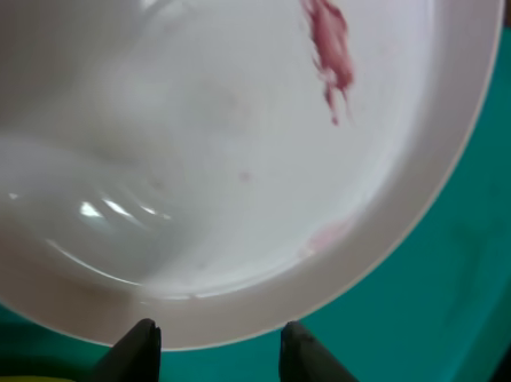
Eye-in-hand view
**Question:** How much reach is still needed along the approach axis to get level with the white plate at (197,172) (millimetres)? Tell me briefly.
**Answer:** 60 mm ahead.

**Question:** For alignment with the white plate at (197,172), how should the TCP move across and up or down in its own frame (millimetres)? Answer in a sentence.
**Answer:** Go 8 mm left and 23 mm up.

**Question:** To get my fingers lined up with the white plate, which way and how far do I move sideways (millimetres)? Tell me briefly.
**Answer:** For the white plate: 8 mm left.

